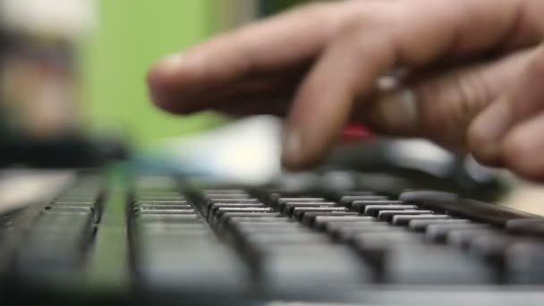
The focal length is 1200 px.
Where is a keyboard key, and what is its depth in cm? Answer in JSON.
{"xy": [433, 266], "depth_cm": 17.6}
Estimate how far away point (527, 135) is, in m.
0.234
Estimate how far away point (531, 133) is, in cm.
23.4
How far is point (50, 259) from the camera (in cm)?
17.6
